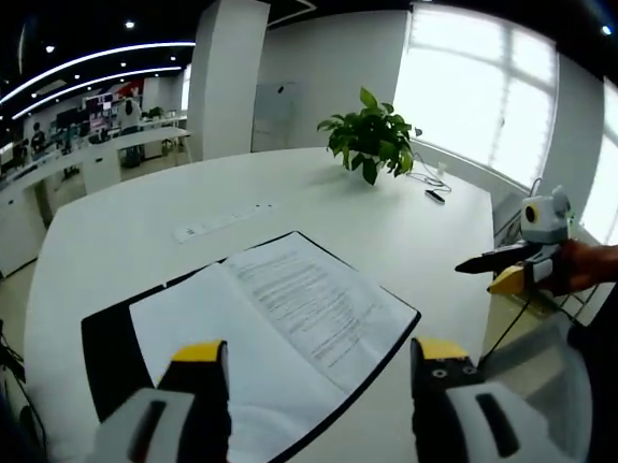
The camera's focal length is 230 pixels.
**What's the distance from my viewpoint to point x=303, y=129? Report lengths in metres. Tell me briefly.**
It's about 2.95m away.

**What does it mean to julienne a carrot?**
Cut it into thin matchsticks

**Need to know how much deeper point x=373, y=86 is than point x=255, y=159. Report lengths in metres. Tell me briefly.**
1.12m more distance.

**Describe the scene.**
A large white table stands in an office-like room, with an open black folder holding papers in front of the camera and a leafy green plant farther back. Gripper fingers with yellow parts show at the bottom, and another gripper is at the right. Desks and people are visible in the background at the left.

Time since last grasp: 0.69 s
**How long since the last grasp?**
It has been 0.69 s since the last grasp.

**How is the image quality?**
Slightly blurry, with overexposed windows

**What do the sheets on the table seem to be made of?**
They seem to be made of paper.

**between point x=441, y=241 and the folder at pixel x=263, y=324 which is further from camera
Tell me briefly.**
The farther one is point x=441, y=241.

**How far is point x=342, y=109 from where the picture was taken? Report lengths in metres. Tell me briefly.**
Estimated at 2.50m.

